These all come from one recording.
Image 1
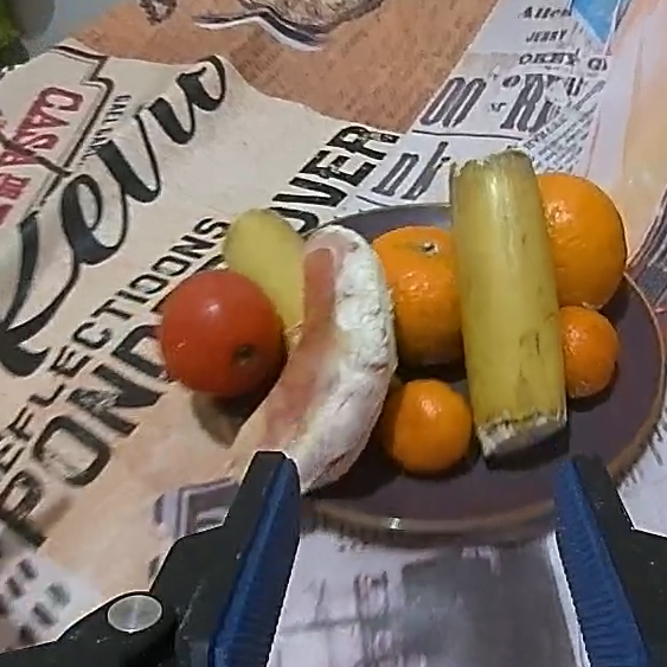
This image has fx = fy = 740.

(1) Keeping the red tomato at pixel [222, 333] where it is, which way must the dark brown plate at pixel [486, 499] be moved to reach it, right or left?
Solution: Left.
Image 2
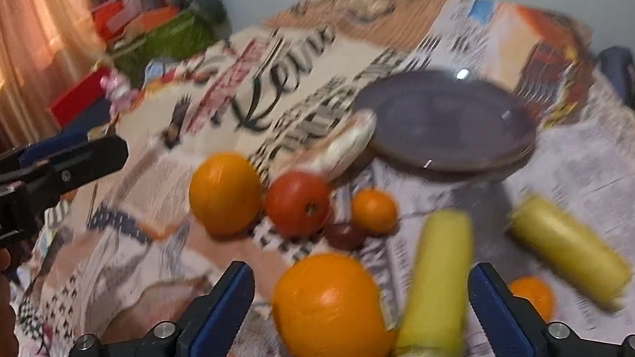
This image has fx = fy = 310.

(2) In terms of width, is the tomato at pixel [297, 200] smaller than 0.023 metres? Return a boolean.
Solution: False
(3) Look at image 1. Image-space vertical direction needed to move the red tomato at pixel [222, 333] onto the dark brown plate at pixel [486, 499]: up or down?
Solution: Down.
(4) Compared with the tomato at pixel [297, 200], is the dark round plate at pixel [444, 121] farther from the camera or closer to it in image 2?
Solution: Farther.
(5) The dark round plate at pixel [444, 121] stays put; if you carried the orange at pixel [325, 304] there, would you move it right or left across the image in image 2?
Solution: Right.
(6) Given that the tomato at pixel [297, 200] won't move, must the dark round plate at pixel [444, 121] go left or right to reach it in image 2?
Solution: Left.
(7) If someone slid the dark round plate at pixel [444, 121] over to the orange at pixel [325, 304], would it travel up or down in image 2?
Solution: Down.
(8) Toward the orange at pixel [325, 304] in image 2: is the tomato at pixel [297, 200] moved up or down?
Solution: Down.
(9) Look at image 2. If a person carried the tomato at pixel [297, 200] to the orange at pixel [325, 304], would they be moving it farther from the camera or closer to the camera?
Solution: Closer.
